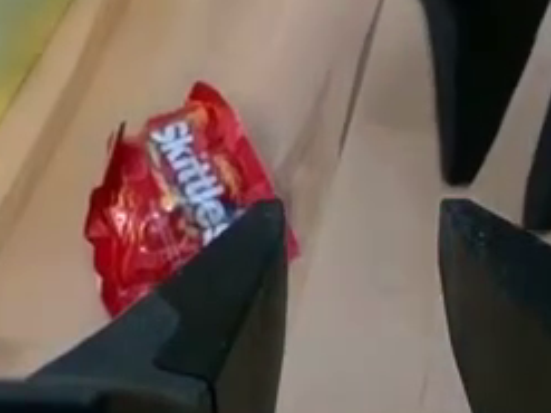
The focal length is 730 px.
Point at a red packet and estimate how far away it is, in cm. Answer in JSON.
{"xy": [186, 175], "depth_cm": 27.2}
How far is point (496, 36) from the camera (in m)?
0.23
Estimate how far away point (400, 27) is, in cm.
30.4
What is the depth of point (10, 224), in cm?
28.5
